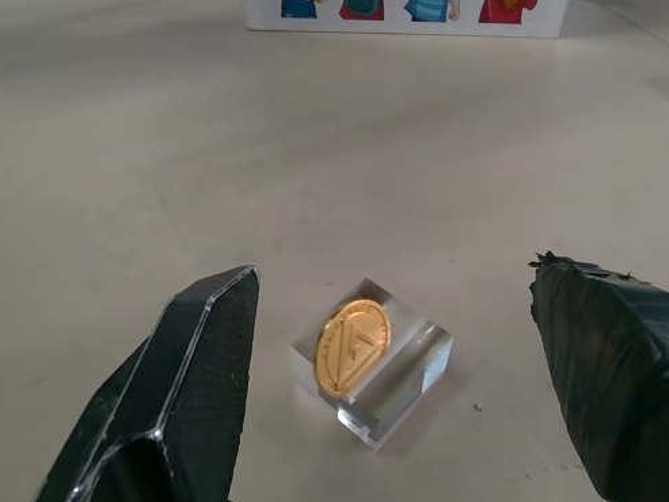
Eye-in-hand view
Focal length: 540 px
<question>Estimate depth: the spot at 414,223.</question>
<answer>172 millimetres</answer>
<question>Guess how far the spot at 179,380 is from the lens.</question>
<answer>66 millimetres</answer>
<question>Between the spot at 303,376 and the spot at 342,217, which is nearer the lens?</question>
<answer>the spot at 303,376</answer>
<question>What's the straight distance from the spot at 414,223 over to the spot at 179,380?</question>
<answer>117 millimetres</answer>
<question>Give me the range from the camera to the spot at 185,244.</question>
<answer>168 millimetres</answer>
